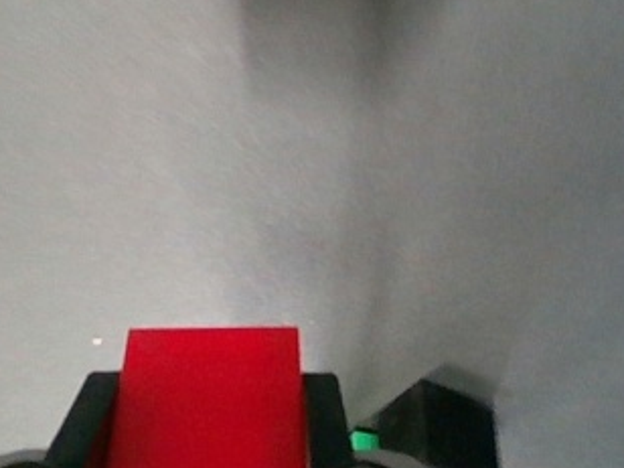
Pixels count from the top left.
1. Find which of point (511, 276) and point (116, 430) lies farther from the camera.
Point (511, 276)
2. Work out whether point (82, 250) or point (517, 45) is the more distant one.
Point (82, 250)
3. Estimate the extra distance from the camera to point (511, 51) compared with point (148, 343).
1.9 in
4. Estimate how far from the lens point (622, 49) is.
7.8 in
